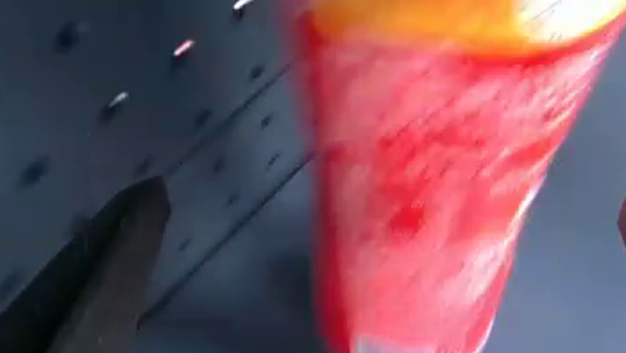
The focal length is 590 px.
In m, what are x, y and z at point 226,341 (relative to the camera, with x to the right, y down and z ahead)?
(-0.031, 0.059, 0.209)

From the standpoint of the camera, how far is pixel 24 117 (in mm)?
132

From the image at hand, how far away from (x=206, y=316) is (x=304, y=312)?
0.118 feet

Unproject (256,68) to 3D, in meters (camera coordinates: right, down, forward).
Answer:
(-0.017, -0.033, 0.191)

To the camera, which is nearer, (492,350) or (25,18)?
(25,18)

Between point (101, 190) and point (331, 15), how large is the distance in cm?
9.4

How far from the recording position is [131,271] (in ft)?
0.347

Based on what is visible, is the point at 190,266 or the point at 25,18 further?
the point at 190,266

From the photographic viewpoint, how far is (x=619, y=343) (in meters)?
0.201

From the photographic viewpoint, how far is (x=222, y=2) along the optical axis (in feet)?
0.534

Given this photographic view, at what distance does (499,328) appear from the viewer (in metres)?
0.206

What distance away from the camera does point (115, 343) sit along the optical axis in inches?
3.89

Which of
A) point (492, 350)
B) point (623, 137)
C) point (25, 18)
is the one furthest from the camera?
point (623, 137)

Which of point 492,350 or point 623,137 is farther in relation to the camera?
point 623,137

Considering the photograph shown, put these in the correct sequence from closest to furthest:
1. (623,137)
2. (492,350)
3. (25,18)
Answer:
1. (25,18)
2. (492,350)
3. (623,137)

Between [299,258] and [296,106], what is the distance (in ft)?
0.188

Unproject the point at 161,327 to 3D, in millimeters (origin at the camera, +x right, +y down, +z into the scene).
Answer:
(-54, 55, 214)

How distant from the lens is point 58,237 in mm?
159

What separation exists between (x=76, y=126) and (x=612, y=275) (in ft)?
0.632

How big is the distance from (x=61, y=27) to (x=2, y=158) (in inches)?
1.24

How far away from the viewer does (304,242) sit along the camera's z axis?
23.0 centimetres

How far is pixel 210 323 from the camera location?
21.3cm

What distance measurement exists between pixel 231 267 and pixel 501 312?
10.3cm
